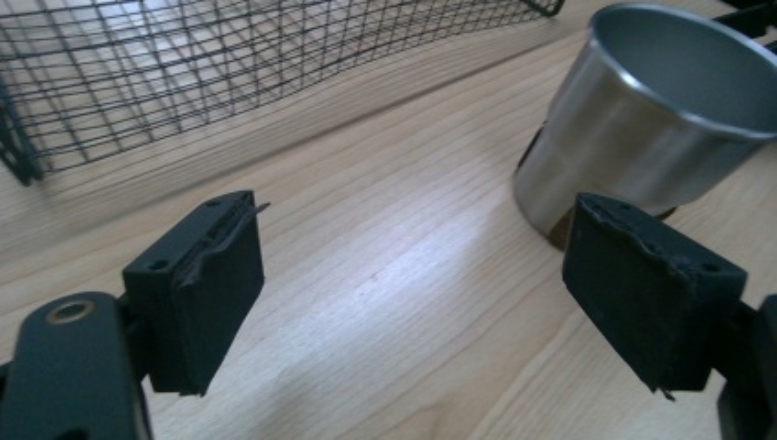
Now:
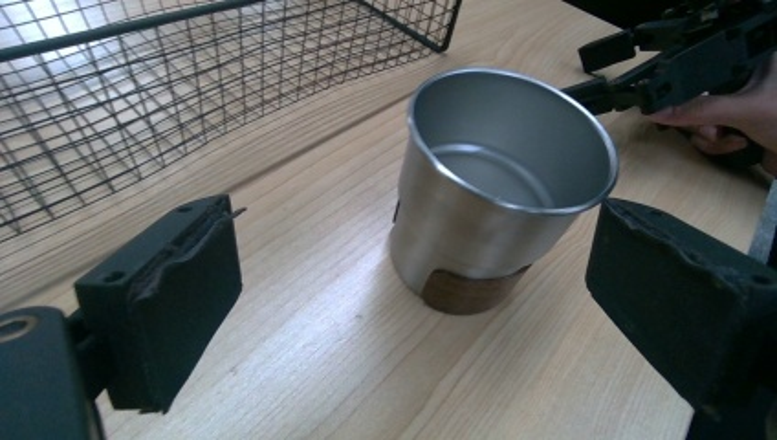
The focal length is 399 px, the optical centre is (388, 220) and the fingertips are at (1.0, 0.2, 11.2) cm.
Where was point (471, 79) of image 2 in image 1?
[640, 16]
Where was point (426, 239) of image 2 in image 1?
[575, 166]
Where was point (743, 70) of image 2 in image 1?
out of view
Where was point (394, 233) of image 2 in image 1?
[525, 172]
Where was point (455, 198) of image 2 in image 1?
[631, 113]
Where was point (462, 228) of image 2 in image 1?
[626, 148]
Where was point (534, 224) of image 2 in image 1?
[704, 150]
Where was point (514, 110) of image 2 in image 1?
[678, 51]
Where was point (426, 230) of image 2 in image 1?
[580, 155]
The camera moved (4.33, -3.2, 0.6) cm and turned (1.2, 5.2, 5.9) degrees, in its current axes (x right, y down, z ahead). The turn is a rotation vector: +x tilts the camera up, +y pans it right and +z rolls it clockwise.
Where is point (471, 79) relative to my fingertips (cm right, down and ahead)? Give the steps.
Same point in image 1: (640, 16)
Lens distortion: small
With the camera's turn undone = (640, 16) rotated by (-1.2, -5.2, -5.9) degrees = (570, 14)
Disparity in x = 570 - 471 = 99 px
Pixels from centre = 570 - 388 = 182 px
Depth = (focal length · move right - pixels from centre · move ahead) / disparity = (399 · 4.33 - 182 · 0.6) / 99 = (1727.67 - 109.2) / 99 = 1618.47 / 99 = 16.3 cm
Right of the camera = (x - centre x) · depth / focal length = (471 - 388) · 16.3 / 399 = 3.4 cm
Down from the camera = (y - centre y) · depth / focal length = (79 - 220) · 16.3 / 399 = -5.8 cm
Offset = (right, down, depth) - fingertips = (3.4, -5.8, 16.3) - (1.0, 0.2, 11.2) = (2.4, -6.0, 5.1) cm
Between the fingers? no
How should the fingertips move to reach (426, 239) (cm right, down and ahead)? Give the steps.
Same point in image 1: (575, 166)
Lens distortion: small
With the camera's turn undone = (575, 166) rotated by (-1.2, -5.2, -5.9) degrees = (526, 160)
Disparity in x = 526 - 426 = 100 px
Pixels from centre = 526 - 388 = 138 px
Depth = (focal length · move right - pixels from centre · move ahead) / disparity = (399 · 4.33 - 138 · 0.6) / 100 = (1727.67 - 82.8) / 100 = 1644.87 / 100 = 16.4 cm
Right of the camera = (x - centre x) · depth / focal length = (426 - 388) · 16.4 / 399 = 1.6 cm
Down from the camera = (y - centre y) · depth / focal length = (239 - 220) · 16.4 / 399 = 0.8 cm
Offset = (right, down, depth) - fingertips = (1.6, 0.8, 16.4) - (1.0, 0.2, 11.2) = (0.6, 0.6, 5.2) cm
Between the fingers? no
